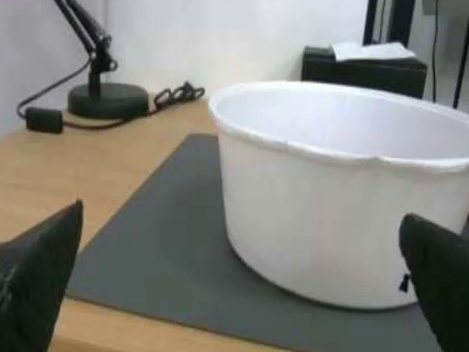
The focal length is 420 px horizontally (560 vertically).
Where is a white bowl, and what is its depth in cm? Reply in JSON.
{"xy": [328, 163], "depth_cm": 25.9}
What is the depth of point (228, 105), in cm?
39.5
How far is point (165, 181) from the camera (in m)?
0.49
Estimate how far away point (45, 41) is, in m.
0.95
